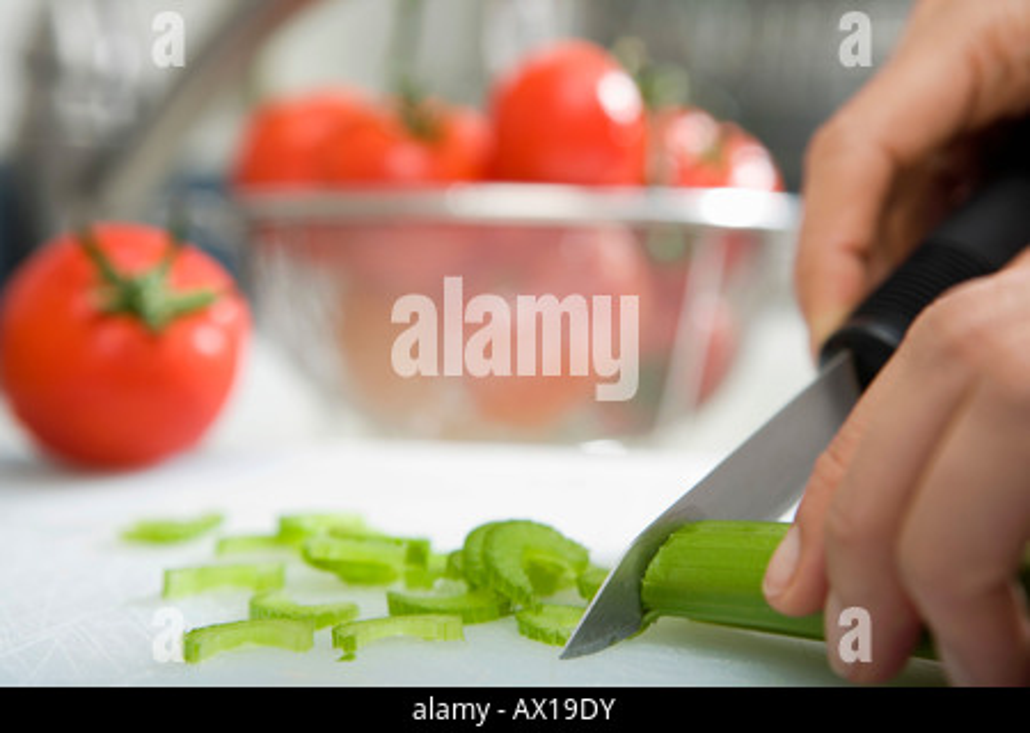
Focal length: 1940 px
Prompt: What is the Euclidean distance between the steel knife blade seen at <729, 498> and the stainless steel bowl seen at <506, 262>? I need it in metres.
Response: 0.218

Prompt: Please tell me the depth of the stainless steel bowl seen at <506, 262> as seen from the camera. I need it in metres.
Response: 0.668

